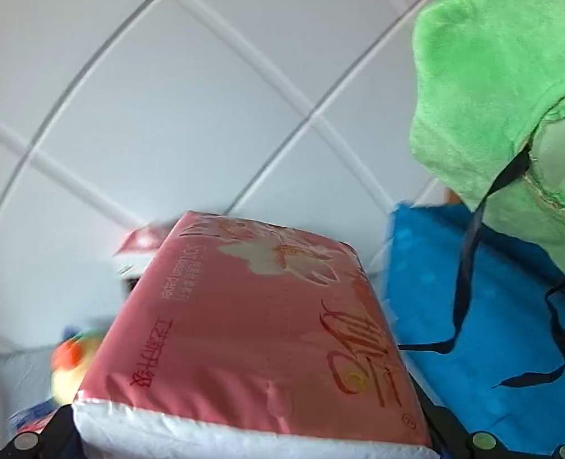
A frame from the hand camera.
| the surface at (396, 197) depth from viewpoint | 37.0 inches. |
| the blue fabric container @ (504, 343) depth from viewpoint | 13.1 inches. |
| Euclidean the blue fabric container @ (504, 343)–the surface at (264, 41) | 27.1 inches. |
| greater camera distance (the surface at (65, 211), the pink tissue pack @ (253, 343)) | The surface at (65, 211). |
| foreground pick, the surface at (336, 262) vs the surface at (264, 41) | The surface at (336, 262). |
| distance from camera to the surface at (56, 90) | 20.1 inches. |
